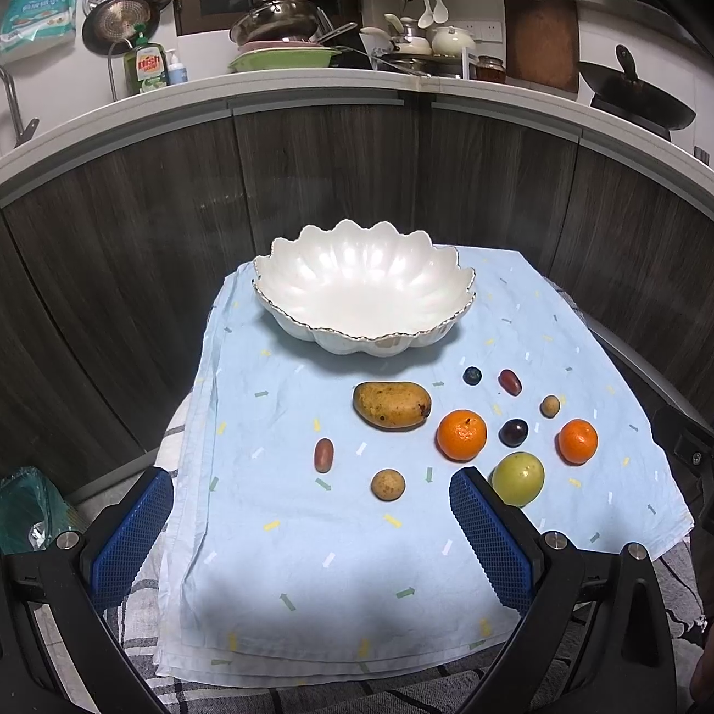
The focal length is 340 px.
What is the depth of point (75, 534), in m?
0.064
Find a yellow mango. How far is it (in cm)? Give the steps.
Location: (391, 405)
Edges: (353, 406), (431, 406)
Size in pixels = 431 − 353 = 78 px
Actual size ≈ 7.4 cm
Distance from the camera = focal length × actual size ÷ size in pixels = 340 × 7.4 ÷ 78 = 32.3 cm
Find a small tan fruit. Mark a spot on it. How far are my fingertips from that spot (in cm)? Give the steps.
Where the fingertips would meet: pixel (311, 462), depth ≈ 13.1 cm
Small tan fruit: pixel (388, 485), depth ≈ 25.7 cm
Ahead = object depth − fingertip depth = 25.7 − 13.1 = 12.6 cm
Right of the fingertips ≈ 6.2 cm
Down from the fingertips ≈ 5.5 cm
Distance = √(ahead² + right² + down²) = √(12.6² + 6.2² + 5.5²) = 15.1 cm
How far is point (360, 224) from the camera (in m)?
0.704
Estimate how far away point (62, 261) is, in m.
0.404
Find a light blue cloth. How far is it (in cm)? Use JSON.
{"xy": [316, 577], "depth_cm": 22.5}
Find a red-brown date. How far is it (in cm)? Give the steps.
Location: (324, 455)
Edges: (324, 438), (324, 473)
Size in pixels = 473 − 438 = 35 px
Actual size ≈ 3.1 cm
Distance from the camera = focal length × actual size ÷ size in pixels = 340 × 3.1 ÷ 35 = 30.1 cm
